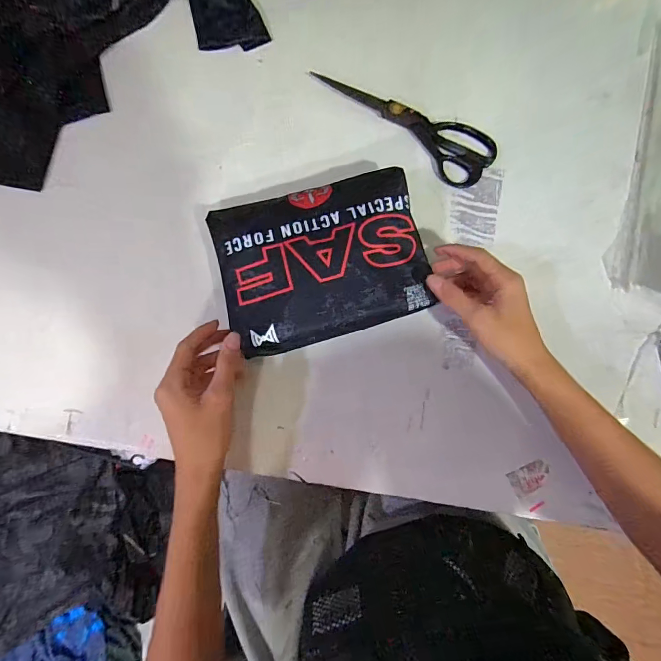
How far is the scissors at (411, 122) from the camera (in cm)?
47.2
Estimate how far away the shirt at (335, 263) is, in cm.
38.9
